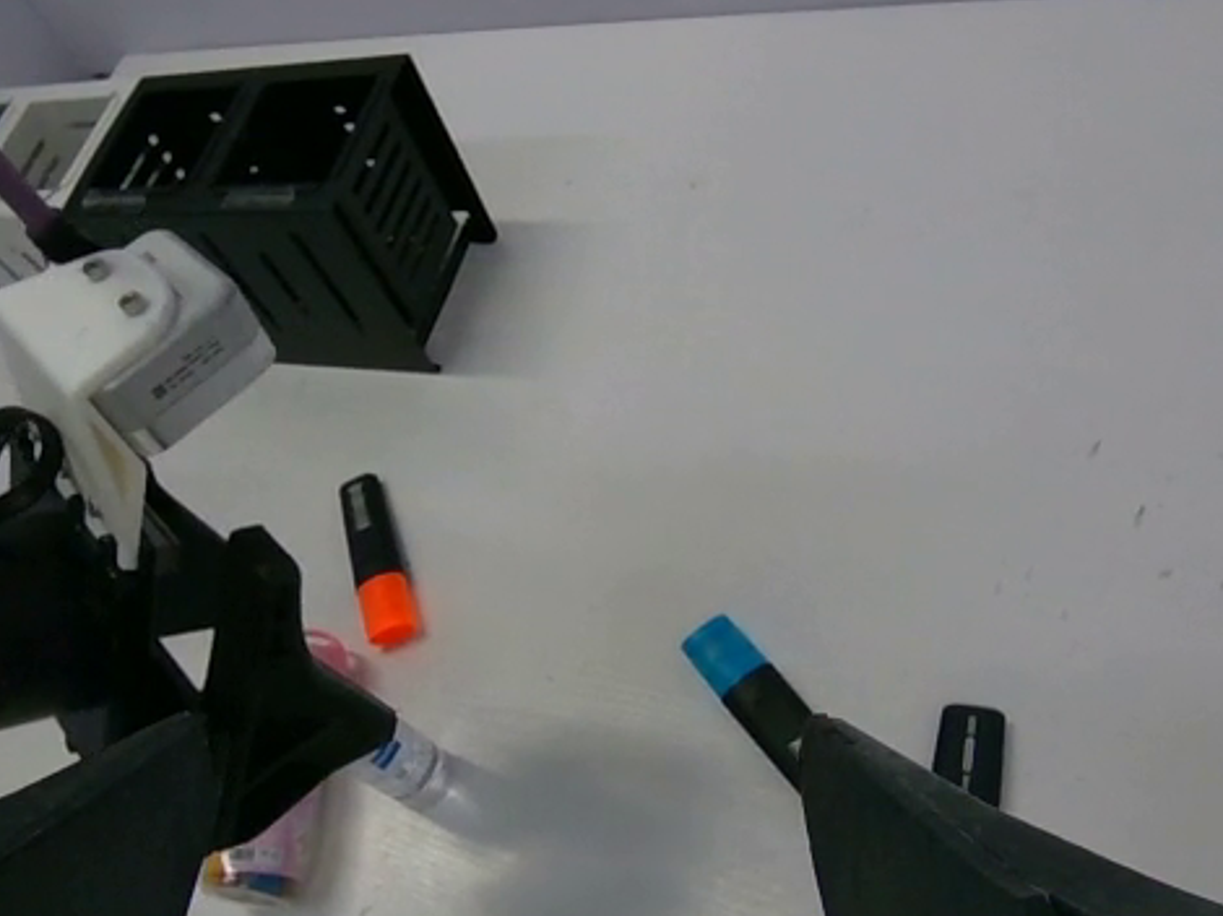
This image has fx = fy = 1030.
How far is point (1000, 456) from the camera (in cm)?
45.8
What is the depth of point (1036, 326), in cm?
48.1
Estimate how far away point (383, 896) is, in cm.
46.5
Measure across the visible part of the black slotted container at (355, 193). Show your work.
Actual size: about 21.2 cm
Edge pixels: (138, 84), (454, 274)
Apparent size = sqrt((454 - 138)^2 + (274 - 84)^2) = 369 px
